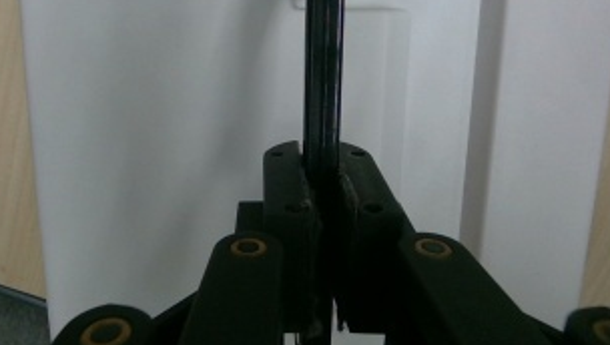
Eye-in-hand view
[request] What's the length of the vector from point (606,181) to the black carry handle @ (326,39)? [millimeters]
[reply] 183 mm
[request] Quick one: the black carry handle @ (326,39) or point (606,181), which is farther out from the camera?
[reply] Point (606,181)
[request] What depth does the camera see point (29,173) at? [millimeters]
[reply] 203 mm
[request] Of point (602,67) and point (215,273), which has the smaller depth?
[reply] Point (215,273)
